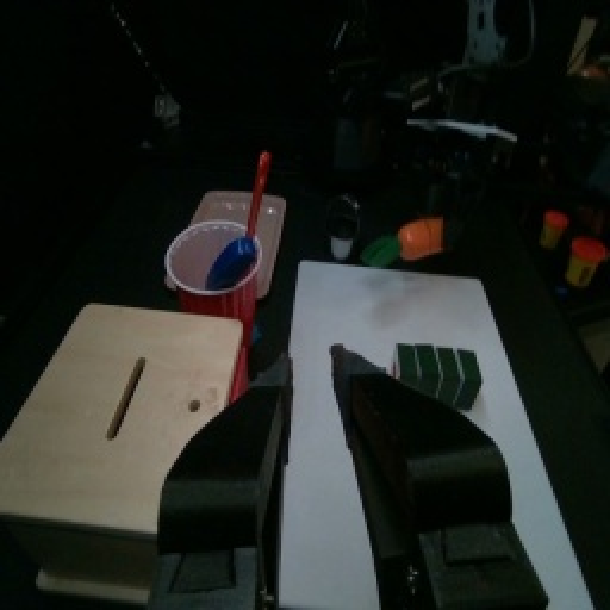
### Can you measure the dark green block at (432,365) to pixel (542,413) in centimetres? Round it.
approximately 14 centimeters

### What's the distance to the dark green block at (432,365) from the camera position in centimetres? Round it.
approximately 38 centimeters

### Is pixel (549,353) nearer to the camera than pixel (575,487), or the other way round?
pixel (575,487)

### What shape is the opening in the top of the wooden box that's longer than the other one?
It is a long, narrow slot with rounded ends.

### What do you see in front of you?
I see a dark tabletop with a wooden box, a red cup holding a utensil, a white board with a green block-like object on it, and various colourful items in the background, with my two black gripper fingers in front.

### distance camera pixel (294,239)
I need it in centimetres. Round it.
approximately 56 centimeters

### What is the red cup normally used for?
It is normally used for holding drinks.

